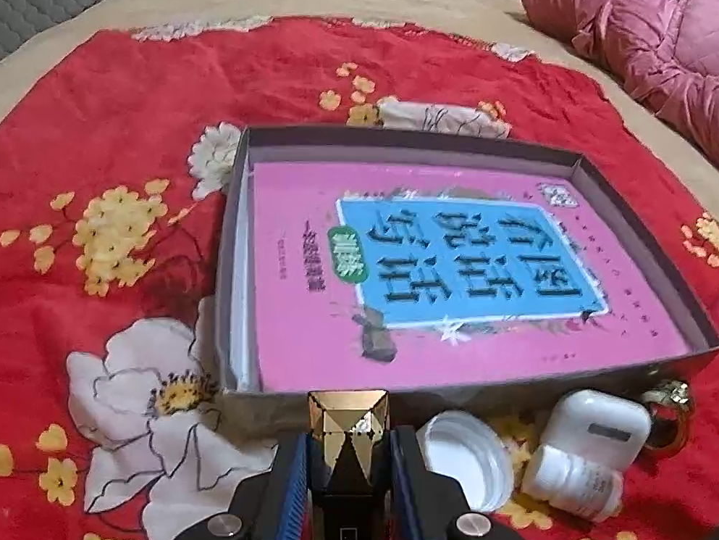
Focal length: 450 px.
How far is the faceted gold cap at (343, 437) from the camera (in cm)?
11.7
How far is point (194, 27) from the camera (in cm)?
52.2
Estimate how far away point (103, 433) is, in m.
0.162
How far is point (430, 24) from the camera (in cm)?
70.0
